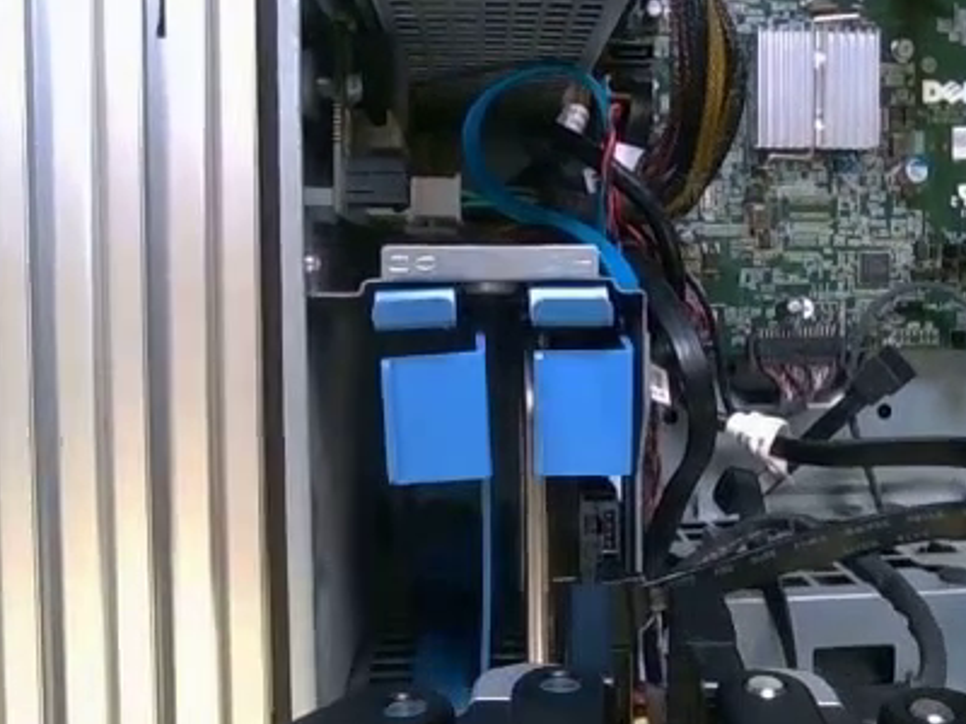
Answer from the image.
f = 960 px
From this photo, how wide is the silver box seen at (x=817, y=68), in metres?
I'd put it at 0.044m.
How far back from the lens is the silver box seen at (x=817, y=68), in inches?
About 12.9in from the camera.
